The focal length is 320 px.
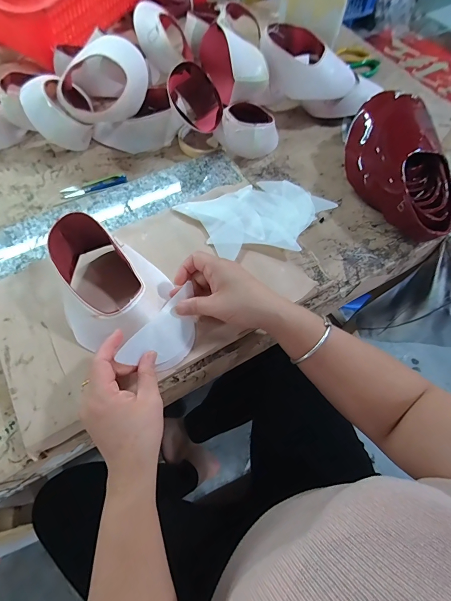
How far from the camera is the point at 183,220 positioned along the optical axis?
1.513 feet

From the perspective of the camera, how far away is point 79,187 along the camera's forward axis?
51.3 centimetres

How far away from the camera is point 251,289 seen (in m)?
0.339

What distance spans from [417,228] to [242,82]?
355 mm

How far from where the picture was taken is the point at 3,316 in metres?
0.393

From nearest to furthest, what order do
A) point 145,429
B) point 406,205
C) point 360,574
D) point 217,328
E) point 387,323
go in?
1. point 360,574
2. point 145,429
3. point 217,328
4. point 406,205
5. point 387,323

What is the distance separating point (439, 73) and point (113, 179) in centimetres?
223.4

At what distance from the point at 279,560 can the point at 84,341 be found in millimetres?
282

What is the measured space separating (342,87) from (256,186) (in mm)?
260

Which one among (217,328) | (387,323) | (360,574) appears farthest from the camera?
(387,323)

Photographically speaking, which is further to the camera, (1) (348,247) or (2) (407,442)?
(1) (348,247)

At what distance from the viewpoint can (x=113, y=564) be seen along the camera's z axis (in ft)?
0.920

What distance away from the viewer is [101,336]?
36.1 centimetres

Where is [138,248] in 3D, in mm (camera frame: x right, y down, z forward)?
(-118, -72, 441)

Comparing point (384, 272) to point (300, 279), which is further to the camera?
point (384, 272)

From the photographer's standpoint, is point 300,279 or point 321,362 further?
point 300,279

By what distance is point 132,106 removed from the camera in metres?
0.520

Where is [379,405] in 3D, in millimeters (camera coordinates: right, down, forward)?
(159, 109, 335)

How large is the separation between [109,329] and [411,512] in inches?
12.30

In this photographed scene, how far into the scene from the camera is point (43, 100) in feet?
1.489

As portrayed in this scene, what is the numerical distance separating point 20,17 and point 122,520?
74.4 centimetres

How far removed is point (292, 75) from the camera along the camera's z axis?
0.536 m

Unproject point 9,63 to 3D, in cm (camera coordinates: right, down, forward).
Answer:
(-43.1, -47.2, 64.5)
